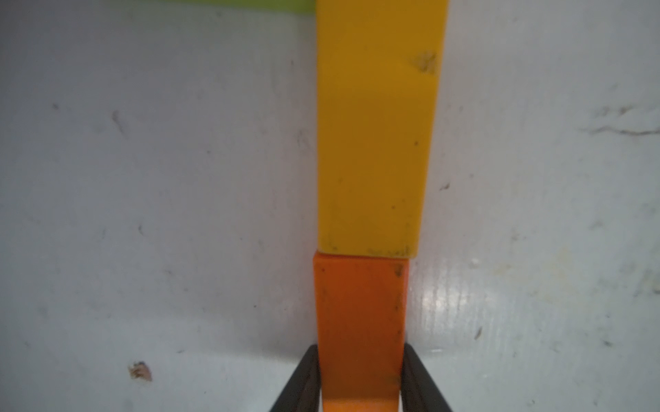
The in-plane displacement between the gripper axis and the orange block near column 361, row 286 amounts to 0 centimetres right and 4 centimetres up.
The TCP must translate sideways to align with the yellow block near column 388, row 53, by 1 centimetre right.
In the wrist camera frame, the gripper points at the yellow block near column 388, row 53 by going up.
